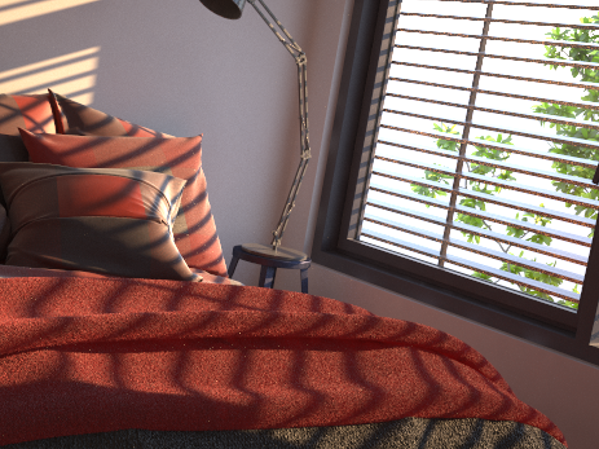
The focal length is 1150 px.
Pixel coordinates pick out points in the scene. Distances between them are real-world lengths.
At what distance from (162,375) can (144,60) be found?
242 centimetres

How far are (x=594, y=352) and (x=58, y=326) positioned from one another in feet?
7.39

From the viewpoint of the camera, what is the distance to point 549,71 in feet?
14.5

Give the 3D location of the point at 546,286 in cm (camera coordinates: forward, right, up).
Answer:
(438, 92, -23)

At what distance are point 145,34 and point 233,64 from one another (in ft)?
1.53

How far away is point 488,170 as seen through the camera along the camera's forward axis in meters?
4.63

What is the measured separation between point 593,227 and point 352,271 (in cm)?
116

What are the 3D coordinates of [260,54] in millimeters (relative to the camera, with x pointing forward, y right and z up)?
(5083, -174, 748)

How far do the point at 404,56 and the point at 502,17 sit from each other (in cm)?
54

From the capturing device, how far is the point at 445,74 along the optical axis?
4834 mm

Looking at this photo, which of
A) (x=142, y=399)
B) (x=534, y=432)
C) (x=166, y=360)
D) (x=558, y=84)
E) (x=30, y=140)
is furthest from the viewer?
(x=558, y=84)

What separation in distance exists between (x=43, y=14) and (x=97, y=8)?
0.24m

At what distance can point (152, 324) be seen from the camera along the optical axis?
2.58 meters

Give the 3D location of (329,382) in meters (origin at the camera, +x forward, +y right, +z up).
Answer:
(2.83, 0.07, -0.39)

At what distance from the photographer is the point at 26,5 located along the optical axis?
4352 millimetres

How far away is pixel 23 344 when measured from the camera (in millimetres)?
2366

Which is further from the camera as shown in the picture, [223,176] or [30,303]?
[223,176]

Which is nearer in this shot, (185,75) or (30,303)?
(30,303)

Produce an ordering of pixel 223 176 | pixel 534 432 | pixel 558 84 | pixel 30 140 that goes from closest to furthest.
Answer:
pixel 534 432
pixel 30 140
pixel 558 84
pixel 223 176

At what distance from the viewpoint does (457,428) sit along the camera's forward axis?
294cm

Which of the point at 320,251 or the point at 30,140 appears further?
the point at 320,251

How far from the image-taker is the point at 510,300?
4451mm

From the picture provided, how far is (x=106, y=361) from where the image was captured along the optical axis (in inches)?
99.1
